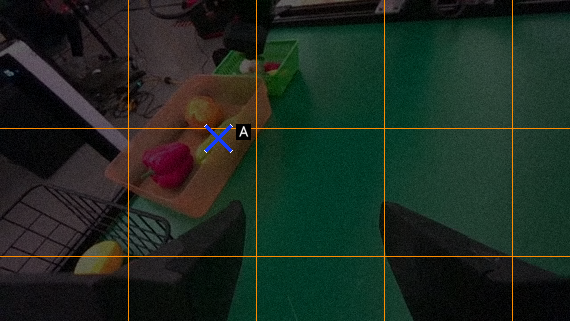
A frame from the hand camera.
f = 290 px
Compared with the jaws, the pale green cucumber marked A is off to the left.
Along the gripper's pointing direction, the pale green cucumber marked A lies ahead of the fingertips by 34.5 cm.
